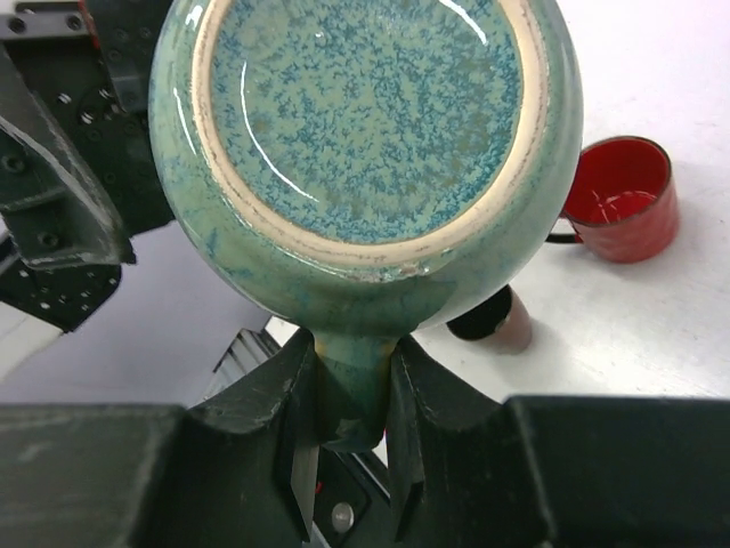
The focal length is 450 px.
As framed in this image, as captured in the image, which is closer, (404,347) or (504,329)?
(404,347)

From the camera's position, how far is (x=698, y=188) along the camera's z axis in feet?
1.329

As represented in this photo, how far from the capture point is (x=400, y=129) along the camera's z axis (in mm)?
97

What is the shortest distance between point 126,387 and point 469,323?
564mm

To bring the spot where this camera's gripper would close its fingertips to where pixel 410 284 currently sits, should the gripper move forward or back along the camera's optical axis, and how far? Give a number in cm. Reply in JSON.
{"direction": "back", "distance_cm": 5.4}

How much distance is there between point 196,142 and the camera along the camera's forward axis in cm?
9.5

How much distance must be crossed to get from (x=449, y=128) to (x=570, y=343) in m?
0.382

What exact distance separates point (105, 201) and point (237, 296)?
0.628 m

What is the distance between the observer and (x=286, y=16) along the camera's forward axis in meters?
0.097

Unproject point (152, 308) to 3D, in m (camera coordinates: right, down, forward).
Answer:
(-0.318, 0.055, 0.677)

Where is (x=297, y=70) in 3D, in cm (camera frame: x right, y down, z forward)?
(-1.4, -4.4, 9.8)

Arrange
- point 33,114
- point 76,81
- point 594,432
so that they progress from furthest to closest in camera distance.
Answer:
point 76,81 > point 33,114 > point 594,432

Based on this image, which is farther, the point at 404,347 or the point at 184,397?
the point at 184,397

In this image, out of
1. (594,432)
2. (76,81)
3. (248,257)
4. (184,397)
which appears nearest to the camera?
(594,432)

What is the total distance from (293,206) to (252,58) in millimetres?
34

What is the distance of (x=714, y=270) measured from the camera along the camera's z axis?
37.1 cm

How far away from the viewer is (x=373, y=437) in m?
0.122

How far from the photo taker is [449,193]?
0.096 m

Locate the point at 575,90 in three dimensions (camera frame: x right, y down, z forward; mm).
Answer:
(48, -41, 100)

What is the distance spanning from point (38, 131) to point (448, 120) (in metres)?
0.132

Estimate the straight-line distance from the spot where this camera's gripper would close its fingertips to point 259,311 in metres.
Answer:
0.657

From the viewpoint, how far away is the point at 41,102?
0.497ft

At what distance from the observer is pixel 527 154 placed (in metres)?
0.095

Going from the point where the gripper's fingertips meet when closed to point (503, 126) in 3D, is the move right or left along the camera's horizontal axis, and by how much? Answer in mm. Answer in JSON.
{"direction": "right", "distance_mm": 33}

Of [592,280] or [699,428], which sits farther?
[592,280]

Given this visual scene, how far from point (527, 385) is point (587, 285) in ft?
0.370

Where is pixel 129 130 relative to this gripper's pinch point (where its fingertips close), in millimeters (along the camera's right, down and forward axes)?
(-101, -82, 48)
